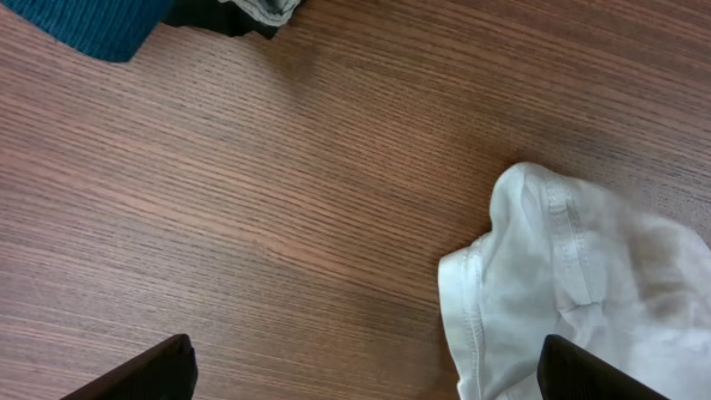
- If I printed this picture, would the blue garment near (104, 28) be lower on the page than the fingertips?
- no
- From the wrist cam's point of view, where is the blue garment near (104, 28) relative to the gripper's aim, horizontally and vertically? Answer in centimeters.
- 5.5 cm left / 7.2 cm up
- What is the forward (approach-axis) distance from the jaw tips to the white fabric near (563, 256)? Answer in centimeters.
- 7.4 cm
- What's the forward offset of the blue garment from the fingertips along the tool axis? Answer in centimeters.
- 2.0 cm
